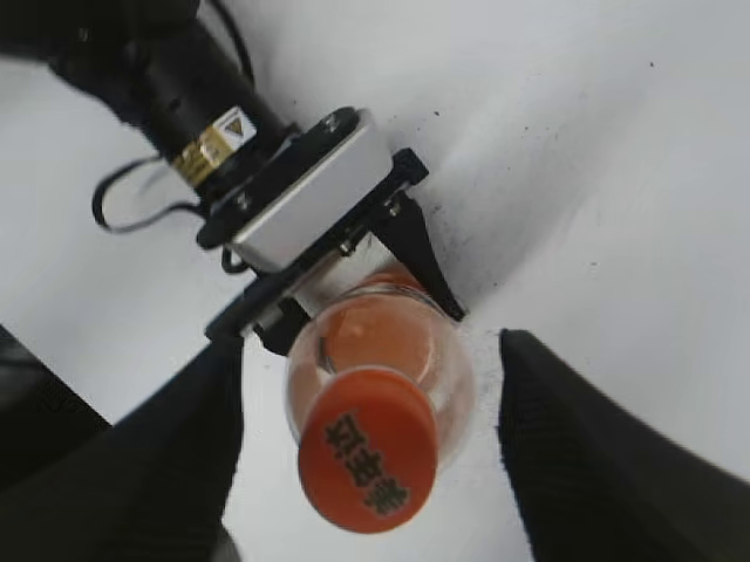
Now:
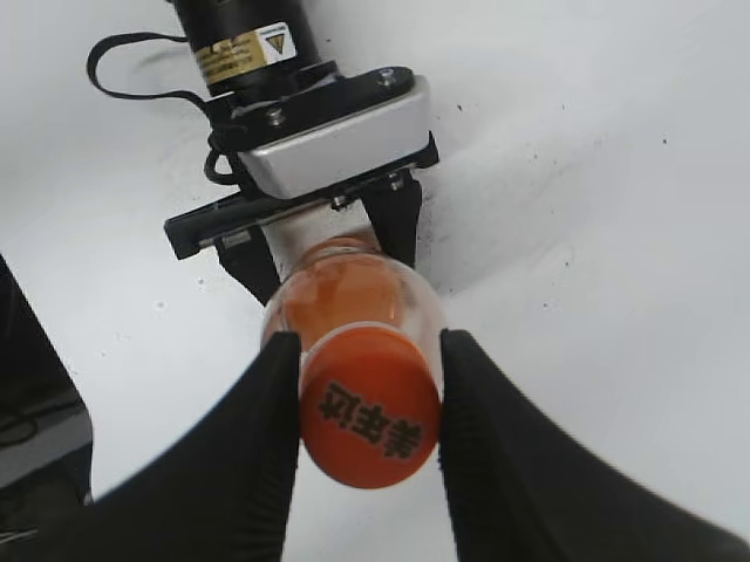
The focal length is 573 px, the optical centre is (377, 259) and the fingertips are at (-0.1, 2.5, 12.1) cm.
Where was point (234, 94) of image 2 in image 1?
[213, 189]
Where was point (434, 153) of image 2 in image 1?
[420, 167]
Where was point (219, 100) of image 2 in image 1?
[205, 199]
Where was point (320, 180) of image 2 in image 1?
[305, 241]
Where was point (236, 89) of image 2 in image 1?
[216, 184]
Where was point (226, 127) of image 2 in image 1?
[208, 224]
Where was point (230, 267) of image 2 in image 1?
[273, 347]
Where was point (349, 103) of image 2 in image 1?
[305, 161]
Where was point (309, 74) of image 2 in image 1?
[272, 145]
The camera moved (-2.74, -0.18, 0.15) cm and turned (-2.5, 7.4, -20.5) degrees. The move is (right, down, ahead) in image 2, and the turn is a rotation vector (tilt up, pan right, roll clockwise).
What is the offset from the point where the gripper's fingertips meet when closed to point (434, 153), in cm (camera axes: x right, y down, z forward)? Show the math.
Match in image 1: (420, 167)
Lens distortion: small
With the camera's turn undone = (420, 167) rotated by (2.5, -7.4, 20.5) degrees = (382, 150)
Parallax in x = 382 - 434 = -52 px
Pixels from centre = 382 - 377 = 5 px
Depth = (focal length * move right - pixels from centre * move ahead) / parallax = (573 * (-2.74) - 5 * 0.15) / (-52) = (-1570.02 - 0.75) / (-52) = -1570.77 / (-52) = 30.2 cm
Right of the camera = (x - centre x) * depth / focal length = (434 - 377) * 30.2 / 573 = 3.0 cm
Down from the camera = (y - centre y) * depth / focal length = (153 - 259) * 30.2 / 573 = -5.6 cm
Offset = (right, down, depth) - fingertips = (3.0, -5.6, 30.2) - (-0.1, 2.5, 12.1) = (3.1, -8.1, 18.1) cm
Would closing now pinch that exact spot? no
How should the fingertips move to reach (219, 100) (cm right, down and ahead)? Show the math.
Match in image 1: (205, 199)
Lens distortion: small
With the camera's turn undone = (205, 199) rotated by (2.5, -7.4, 20.5) degrees = (159, 98)
Parallax in x = 159 - 219 = -60 px
Pixels from centre = 159 - 377 = -218 px
Depth = (focal length * move right - pixels from centre * move ahead) / parallax = (573 * (-2.74) - (-218) * 0.15) / (-60) = (-1570.02 - (-32.7)) / (-60) = -1537.32 / (-60) = 25.6 cm
Right of the camera = (x - centre x) * depth / focal length = (219 - 377) * 25.6 / 573 = -7.1 cm
Down from the camera = (y - centre y) * depth / focal length = (100 - 259) * 25.6 / 573 = -7.1 cm
Offset = (right, down, depth) - fingertips = (-7.1, -7.1, 25.6) - (-0.1, 2.5, 12.1) = (-7.0, -9.6, 13.5) cm
Would closing now pinch that exact spot? no
